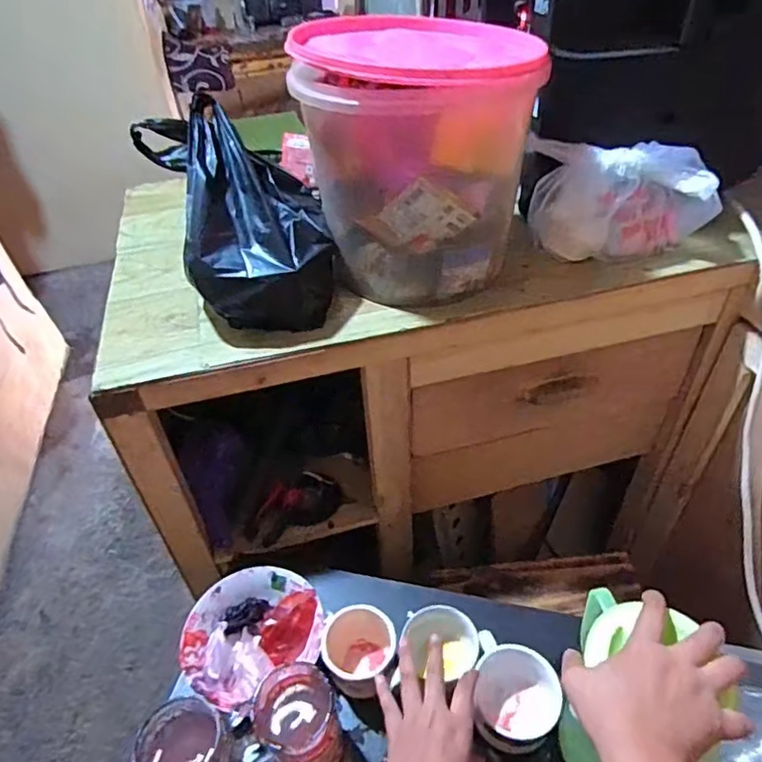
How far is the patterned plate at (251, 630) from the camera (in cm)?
65.3
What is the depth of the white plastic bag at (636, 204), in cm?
68.5
